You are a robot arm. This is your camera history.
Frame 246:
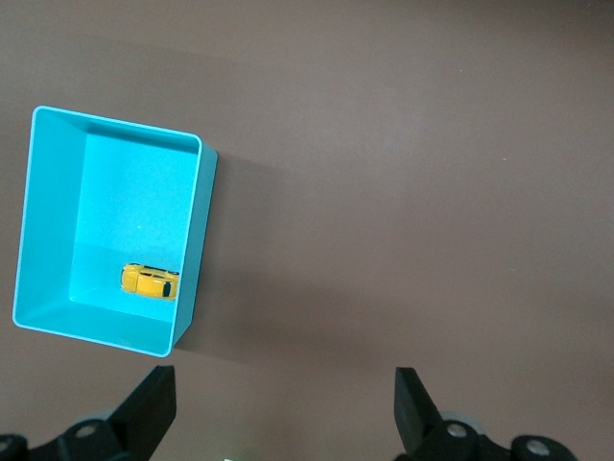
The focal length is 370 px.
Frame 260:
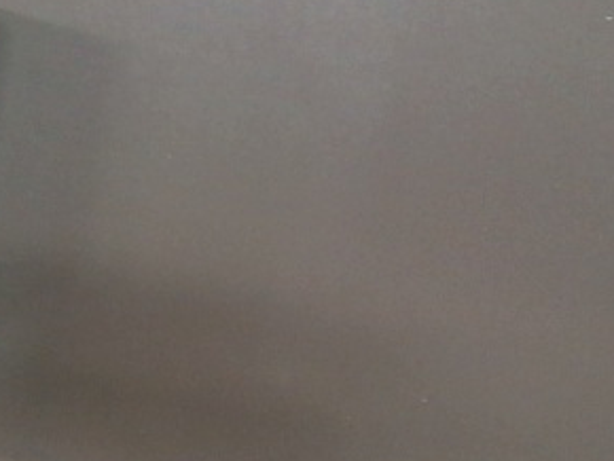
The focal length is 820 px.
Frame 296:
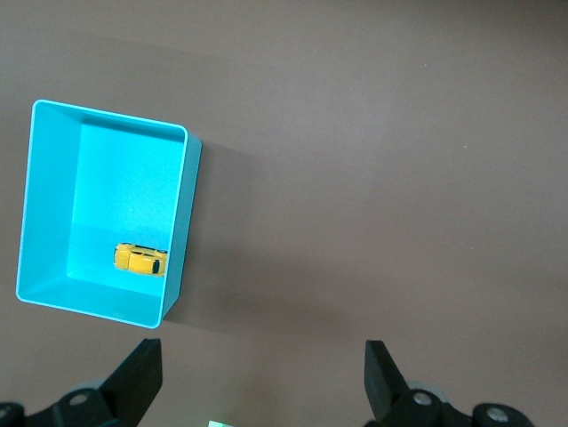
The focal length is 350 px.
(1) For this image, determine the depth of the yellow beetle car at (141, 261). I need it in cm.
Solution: 59.2 cm
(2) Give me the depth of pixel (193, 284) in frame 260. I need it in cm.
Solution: 61.9 cm
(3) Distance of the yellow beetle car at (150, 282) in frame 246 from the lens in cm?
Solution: 58.3 cm
